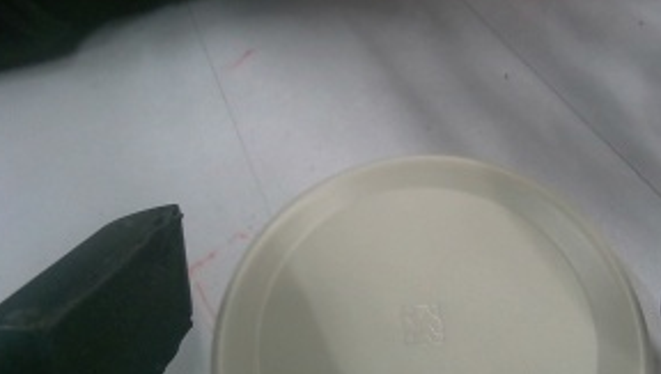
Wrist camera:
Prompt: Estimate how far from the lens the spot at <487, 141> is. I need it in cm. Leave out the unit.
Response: 14

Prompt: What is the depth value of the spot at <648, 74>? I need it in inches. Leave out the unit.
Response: 6

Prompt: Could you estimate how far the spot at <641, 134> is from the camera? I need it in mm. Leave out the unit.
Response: 129

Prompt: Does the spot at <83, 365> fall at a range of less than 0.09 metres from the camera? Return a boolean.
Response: True

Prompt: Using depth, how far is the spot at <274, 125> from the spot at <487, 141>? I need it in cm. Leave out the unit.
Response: 6

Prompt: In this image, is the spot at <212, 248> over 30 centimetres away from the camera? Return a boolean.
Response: False

